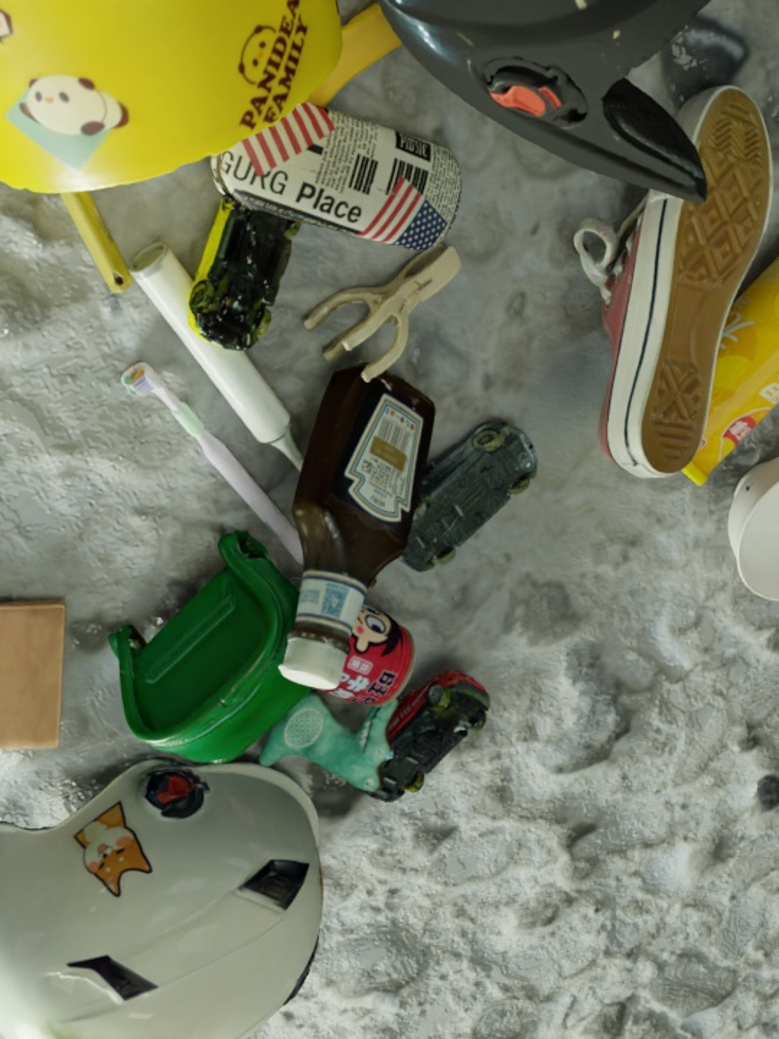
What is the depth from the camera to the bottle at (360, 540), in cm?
80.3
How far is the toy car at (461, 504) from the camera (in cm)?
89.0
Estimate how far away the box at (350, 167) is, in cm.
74.2
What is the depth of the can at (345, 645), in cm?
90.3
